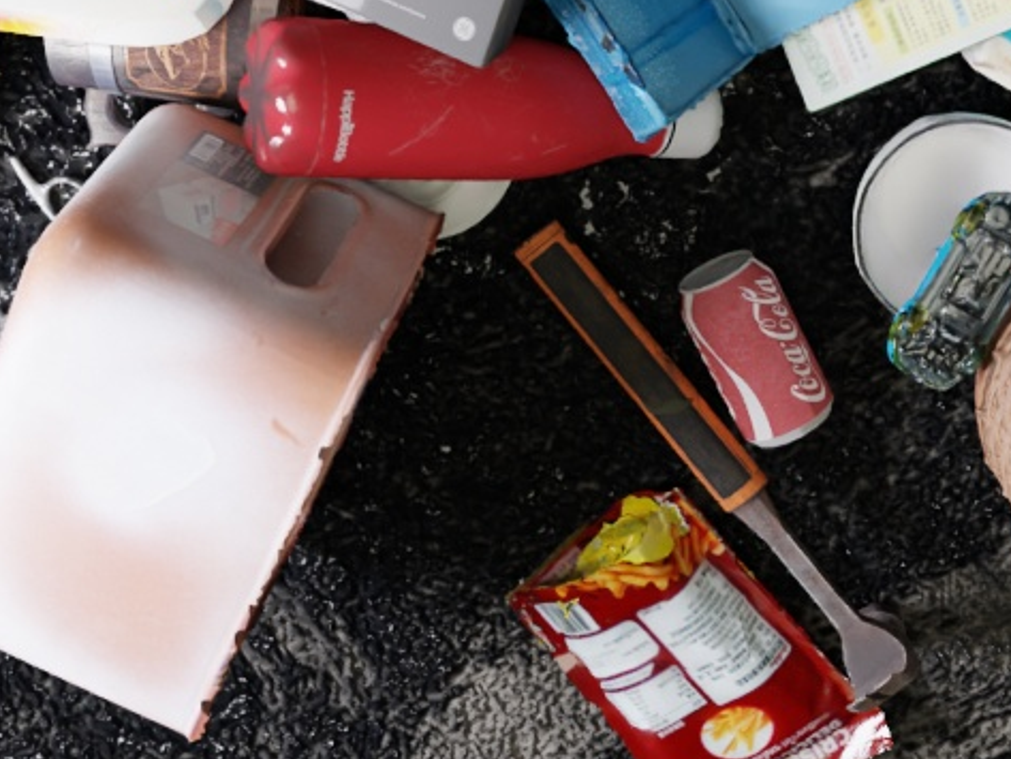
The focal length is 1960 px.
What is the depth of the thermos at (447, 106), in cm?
95.1
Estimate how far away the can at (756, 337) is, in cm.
104.2
